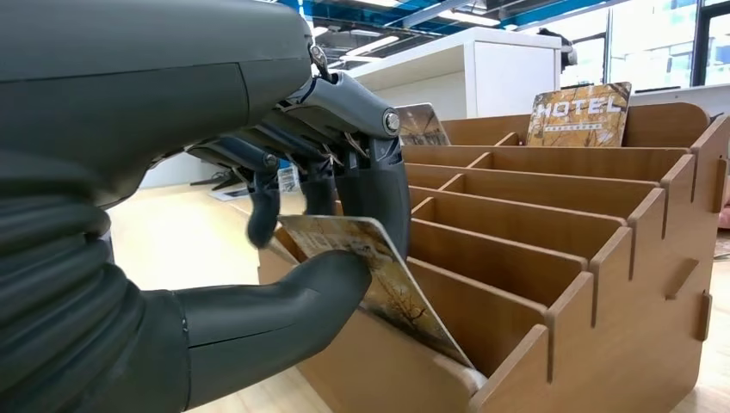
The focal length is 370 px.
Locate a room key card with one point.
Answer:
(391, 288)

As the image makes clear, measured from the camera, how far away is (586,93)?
18.5 centimetres
